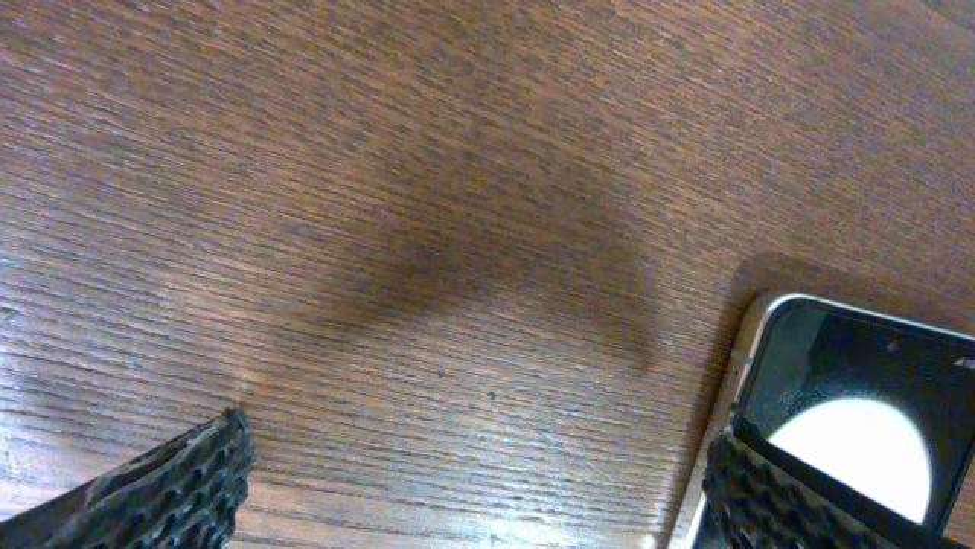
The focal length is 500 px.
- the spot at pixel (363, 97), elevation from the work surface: 0.0 centimetres
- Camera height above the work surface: 10.1 centimetres
